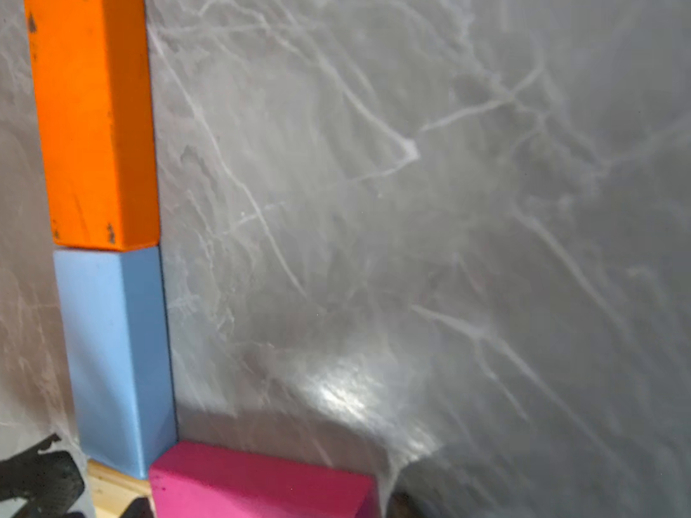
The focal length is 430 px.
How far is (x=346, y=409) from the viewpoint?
9.9 centimetres

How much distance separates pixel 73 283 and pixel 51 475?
0.054m

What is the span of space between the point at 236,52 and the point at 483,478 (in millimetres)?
99

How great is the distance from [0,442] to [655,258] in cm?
23.4

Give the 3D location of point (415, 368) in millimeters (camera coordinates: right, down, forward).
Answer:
(14, 21, 91)

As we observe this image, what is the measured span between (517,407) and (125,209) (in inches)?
3.73

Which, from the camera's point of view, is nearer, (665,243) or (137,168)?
(665,243)

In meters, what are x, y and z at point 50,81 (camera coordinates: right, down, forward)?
(-0.075, -0.042, 0.099)

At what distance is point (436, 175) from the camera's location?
8.4 cm

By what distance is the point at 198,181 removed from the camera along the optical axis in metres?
0.104

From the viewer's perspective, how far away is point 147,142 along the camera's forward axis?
0.104 m

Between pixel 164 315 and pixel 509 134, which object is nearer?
pixel 509 134

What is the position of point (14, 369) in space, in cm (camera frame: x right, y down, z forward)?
(-13.5, 4.2, 15.2)

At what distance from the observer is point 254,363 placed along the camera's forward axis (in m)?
0.106

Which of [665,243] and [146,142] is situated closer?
[665,243]

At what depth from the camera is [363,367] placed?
9.6cm

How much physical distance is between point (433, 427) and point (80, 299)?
9.4 cm

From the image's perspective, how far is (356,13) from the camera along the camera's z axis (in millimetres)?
85

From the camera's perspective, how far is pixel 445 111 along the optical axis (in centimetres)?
8.2

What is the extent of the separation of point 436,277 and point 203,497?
0.246 feet

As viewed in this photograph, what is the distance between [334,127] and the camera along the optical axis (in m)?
0.090
